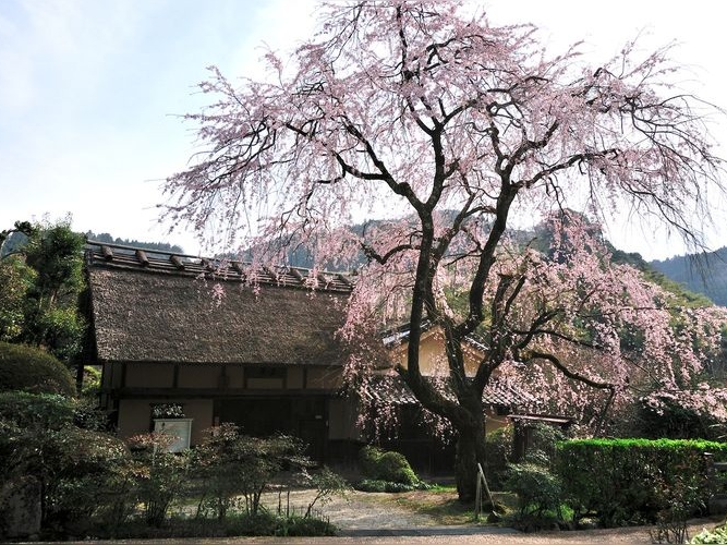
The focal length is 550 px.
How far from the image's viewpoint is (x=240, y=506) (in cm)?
718

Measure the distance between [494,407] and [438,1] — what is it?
11008 millimetres

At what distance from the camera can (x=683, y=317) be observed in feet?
34.8

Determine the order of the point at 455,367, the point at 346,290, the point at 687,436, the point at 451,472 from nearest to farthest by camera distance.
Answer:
1. the point at 455,367
2. the point at 687,436
3. the point at 451,472
4. the point at 346,290

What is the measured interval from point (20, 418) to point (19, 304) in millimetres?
9859

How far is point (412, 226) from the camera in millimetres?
11532

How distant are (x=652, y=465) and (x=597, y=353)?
123 inches

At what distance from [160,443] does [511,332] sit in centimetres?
629

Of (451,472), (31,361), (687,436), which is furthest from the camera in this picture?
(451,472)

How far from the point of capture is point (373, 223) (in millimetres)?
11940

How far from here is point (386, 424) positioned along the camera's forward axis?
13.9 metres

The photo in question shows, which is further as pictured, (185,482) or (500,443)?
(500,443)

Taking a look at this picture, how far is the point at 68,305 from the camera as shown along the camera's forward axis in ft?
59.9

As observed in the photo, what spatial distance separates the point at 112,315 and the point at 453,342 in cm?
763

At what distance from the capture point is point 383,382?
46.6 ft

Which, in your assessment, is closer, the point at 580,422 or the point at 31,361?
the point at 31,361

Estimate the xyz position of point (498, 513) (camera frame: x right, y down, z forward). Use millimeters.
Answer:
(2134, 3817, 8779)

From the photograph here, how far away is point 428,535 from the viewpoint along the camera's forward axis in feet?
24.0

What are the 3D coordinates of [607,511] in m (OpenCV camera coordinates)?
(3.60, 3.53, 8.23)

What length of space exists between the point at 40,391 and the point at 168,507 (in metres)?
2.52

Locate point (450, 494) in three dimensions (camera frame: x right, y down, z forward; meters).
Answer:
(1.67, 4.24, 10.60)

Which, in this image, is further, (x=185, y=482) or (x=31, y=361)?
(x=31, y=361)

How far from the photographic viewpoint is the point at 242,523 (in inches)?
265
